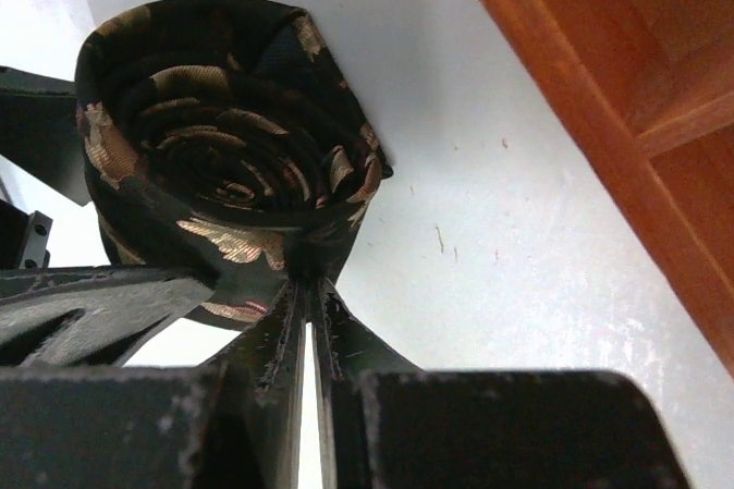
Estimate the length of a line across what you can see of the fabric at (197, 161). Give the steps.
Real span ≈ 8.3 cm
Edge pixels: (99, 213), (346, 84)
Span in pixels = √((346 − 99)² + (213 − 84)²) = 279 px
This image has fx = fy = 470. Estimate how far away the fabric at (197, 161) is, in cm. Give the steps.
Depth = focal length × real span ÷ span in pixels = 470 × 8.3 ÷ 279 = 14.0 cm
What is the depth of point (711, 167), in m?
0.08
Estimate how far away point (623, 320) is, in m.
0.12
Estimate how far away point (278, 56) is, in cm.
14.9
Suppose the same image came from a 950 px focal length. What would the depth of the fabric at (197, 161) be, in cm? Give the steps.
Depth = focal length × real span ÷ span in pixels = 950 × 8.3 ÷ 279 = 28.3 cm
